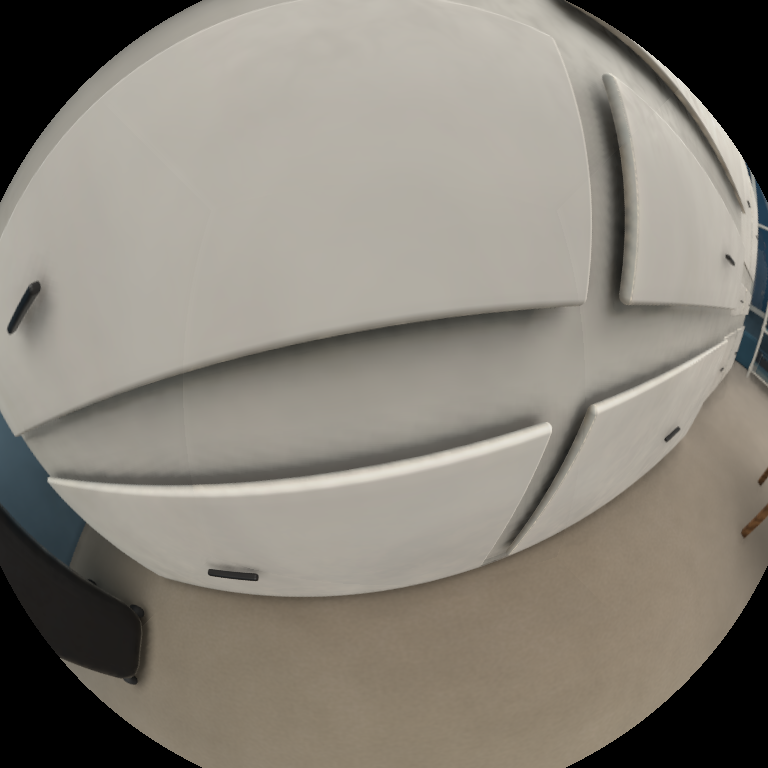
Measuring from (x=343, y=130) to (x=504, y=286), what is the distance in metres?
0.111

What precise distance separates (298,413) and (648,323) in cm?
39.2

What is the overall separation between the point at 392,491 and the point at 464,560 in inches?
12.06

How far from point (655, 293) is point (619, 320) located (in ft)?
0.171

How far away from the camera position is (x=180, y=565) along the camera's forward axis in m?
0.292

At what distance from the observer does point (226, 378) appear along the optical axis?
5.98 inches

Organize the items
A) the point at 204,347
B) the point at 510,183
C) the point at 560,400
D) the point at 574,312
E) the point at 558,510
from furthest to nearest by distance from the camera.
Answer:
the point at 558,510 > the point at 560,400 > the point at 574,312 > the point at 204,347 > the point at 510,183

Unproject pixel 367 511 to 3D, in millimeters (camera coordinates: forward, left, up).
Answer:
(210, 15, -114)

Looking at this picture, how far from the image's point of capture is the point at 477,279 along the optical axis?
116 millimetres

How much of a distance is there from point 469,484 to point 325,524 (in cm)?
14.0

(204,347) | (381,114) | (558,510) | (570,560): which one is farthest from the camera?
(570,560)

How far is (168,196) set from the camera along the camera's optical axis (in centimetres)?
6.7

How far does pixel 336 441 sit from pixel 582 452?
279mm

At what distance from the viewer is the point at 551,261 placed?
0.372 feet

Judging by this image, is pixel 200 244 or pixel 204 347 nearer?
pixel 200 244

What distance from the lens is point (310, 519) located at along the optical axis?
0.207 metres

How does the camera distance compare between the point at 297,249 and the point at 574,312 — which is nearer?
the point at 297,249

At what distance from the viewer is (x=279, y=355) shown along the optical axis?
15.0 centimetres

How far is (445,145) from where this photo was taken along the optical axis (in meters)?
0.078

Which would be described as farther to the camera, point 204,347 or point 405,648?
point 405,648

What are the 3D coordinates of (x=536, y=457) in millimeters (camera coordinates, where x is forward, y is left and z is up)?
(212, -148, -72)

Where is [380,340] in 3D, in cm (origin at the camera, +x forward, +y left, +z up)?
(15.6, 0.2, 2.7)

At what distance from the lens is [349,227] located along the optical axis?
0.314 ft
